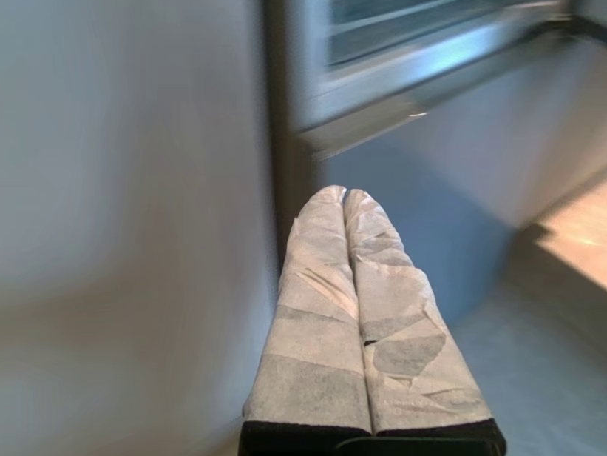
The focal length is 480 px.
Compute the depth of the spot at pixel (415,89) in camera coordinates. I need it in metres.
The spot at pixel (415,89) sits about 0.719 metres away.
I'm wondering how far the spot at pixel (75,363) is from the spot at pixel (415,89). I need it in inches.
24.4 inches
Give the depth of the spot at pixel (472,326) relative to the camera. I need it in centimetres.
138.7 centimetres, roughly.
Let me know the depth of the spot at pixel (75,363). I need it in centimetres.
That's 65.3 centimetres.
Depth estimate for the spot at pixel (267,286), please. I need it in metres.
Around 0.842 metres.
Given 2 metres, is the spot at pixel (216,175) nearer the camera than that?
yes
